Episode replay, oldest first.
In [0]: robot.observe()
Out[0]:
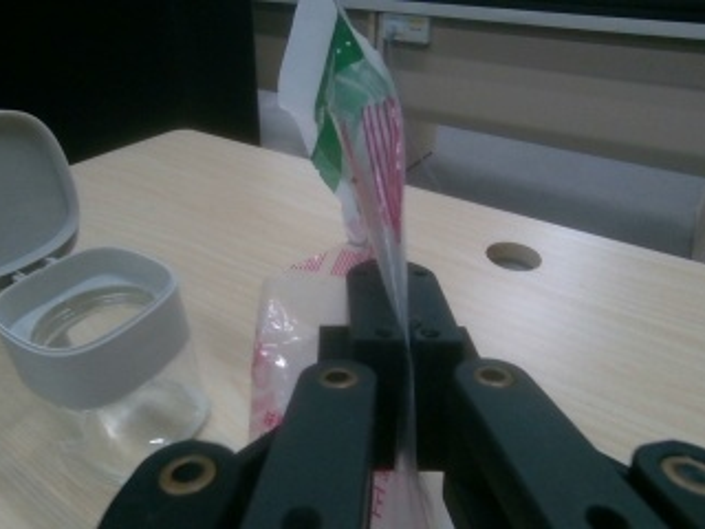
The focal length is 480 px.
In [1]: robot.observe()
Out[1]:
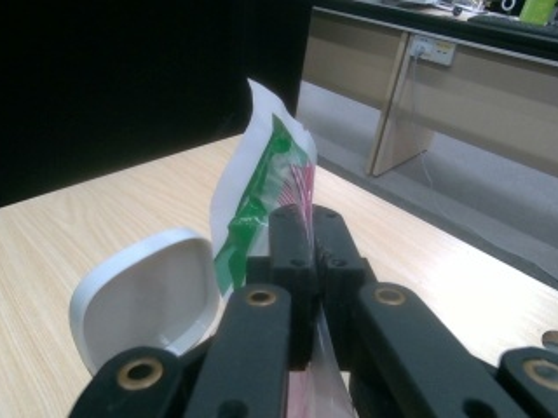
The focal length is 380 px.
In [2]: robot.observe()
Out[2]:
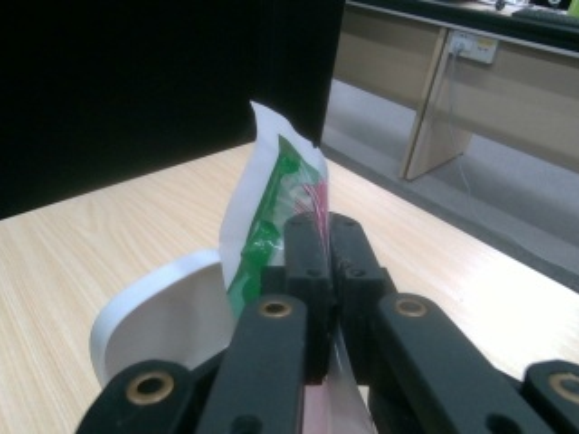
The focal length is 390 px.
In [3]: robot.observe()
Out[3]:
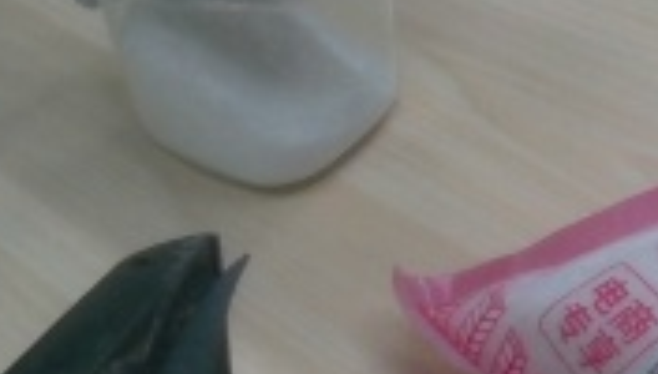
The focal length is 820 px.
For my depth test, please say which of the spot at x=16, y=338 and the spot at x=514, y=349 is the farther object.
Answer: spot at x=16, y=338
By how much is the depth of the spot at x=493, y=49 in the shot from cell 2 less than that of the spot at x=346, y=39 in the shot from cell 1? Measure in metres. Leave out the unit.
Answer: 0.31
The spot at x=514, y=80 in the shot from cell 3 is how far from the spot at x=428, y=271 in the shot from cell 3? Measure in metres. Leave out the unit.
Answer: 0.09
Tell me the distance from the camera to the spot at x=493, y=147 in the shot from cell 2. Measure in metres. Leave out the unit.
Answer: 2.43
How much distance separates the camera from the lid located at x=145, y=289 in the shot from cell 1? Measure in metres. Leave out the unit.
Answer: 0.17
